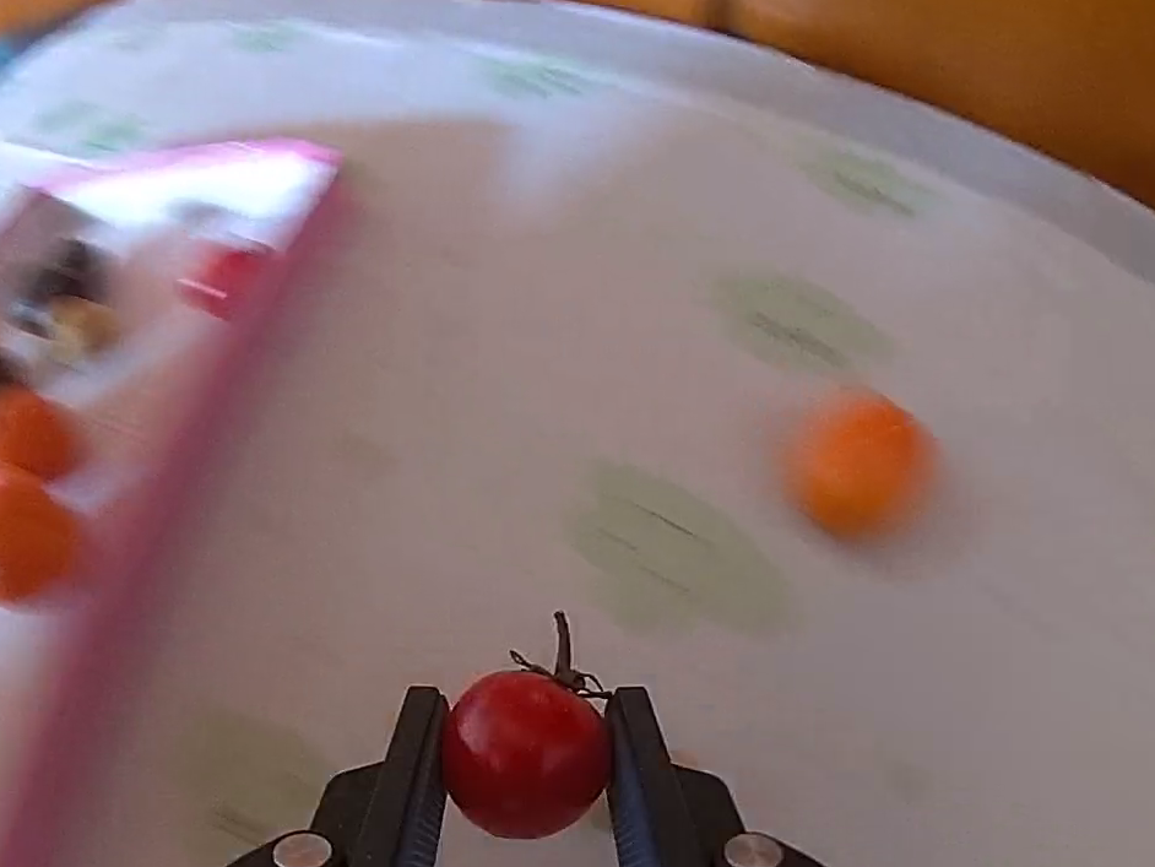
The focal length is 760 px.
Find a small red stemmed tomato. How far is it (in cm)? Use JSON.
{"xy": [524, 744], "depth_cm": 10.6}
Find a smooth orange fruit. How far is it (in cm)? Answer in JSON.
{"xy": [20, 540], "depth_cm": 17.8}
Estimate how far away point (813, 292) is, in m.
0.24
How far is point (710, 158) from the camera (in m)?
0.28
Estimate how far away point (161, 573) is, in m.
0.21
